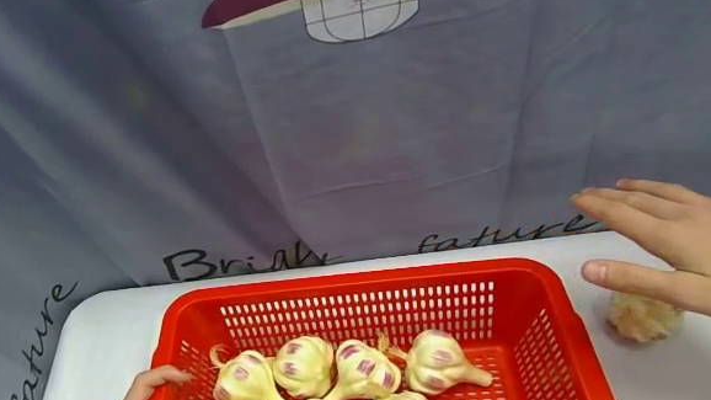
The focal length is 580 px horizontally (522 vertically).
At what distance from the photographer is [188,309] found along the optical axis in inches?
20.16

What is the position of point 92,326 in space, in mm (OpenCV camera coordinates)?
(-311, 166, 647)

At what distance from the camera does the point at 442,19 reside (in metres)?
0.423

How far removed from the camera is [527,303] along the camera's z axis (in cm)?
52.0

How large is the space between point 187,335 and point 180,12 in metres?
0.312

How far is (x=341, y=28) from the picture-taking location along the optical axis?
412 millimetres

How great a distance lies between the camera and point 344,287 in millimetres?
537

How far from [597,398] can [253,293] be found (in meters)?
0.289

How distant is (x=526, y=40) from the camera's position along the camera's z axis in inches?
18.04

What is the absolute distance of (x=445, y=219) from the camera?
62.6 centimetres

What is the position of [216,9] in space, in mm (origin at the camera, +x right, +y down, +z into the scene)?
(-89, -133, 373)

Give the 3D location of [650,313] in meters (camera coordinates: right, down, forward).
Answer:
(0.256, 0.112, 0.540)

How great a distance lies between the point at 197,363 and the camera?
1.724 ft

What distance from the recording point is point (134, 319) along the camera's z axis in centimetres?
65.4
